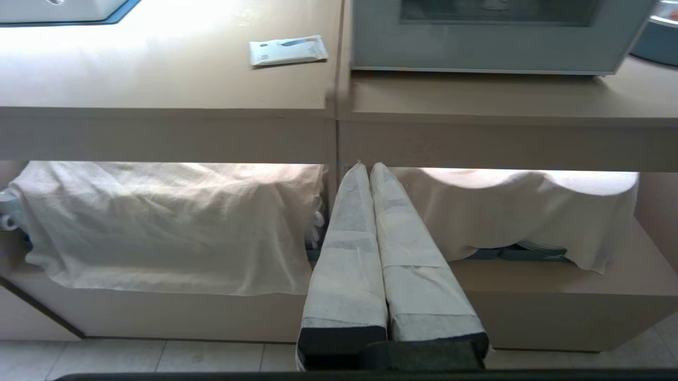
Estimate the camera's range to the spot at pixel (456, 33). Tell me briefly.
0.458 m.
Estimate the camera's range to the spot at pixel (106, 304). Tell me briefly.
0.915 m.
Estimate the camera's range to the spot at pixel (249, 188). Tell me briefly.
0.751 m.
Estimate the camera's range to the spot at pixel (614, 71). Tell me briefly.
0.480 m.
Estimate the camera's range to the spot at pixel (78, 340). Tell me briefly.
1.078 m.
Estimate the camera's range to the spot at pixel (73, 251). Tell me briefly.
0.833 m.
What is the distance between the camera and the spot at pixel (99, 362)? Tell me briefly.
1.073 m.
